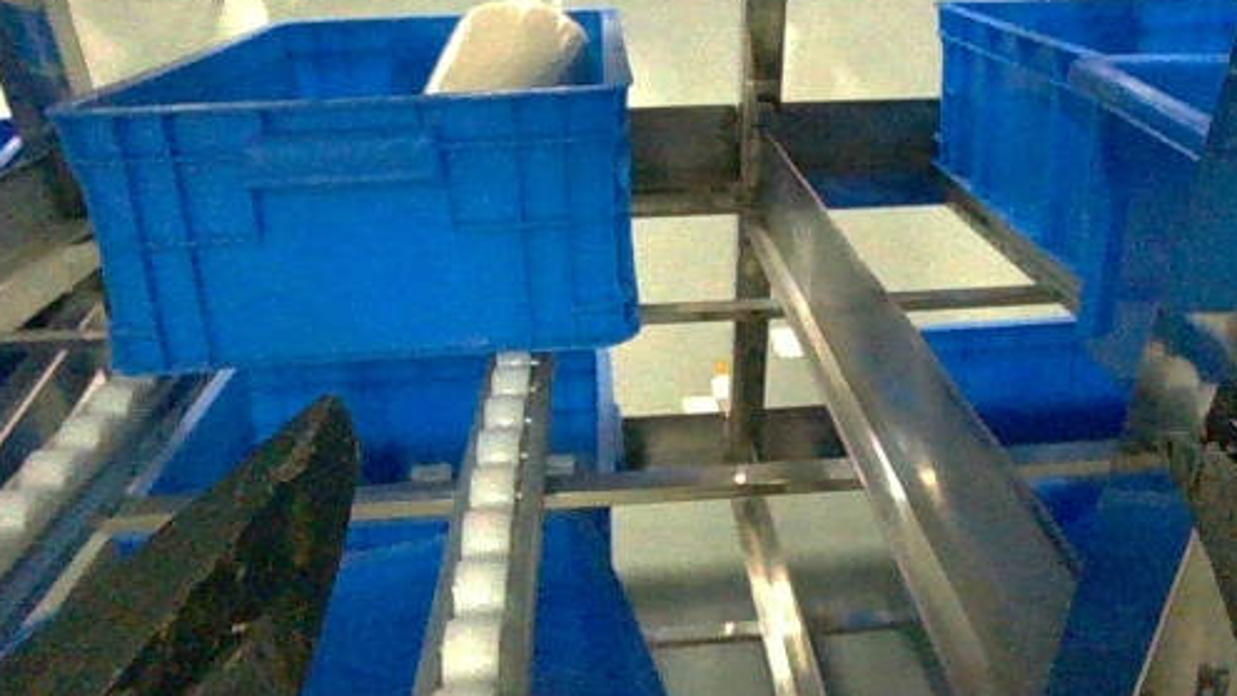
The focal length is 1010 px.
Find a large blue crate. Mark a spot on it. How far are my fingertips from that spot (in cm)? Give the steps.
Where the fingertips would meet: at (781, 438), depth ≈ 10.0 cm
Large blue crate: at (298, 208), depth ≈ 56.2 cm
Forward = object depth − fingertip depth = 56.2 − 10.0 = 46.2 cm
Right of the fingertips ≈ -22.9 cm
Down from the fingertips ≈ -2.4 cm
Total distance = √(forward² + right² + down²) = √(46.2² + (-22.9)² + (-2.4)²) = 51.6 cm
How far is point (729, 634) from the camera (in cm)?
108.2
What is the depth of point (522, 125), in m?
0.550
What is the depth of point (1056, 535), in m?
0.387
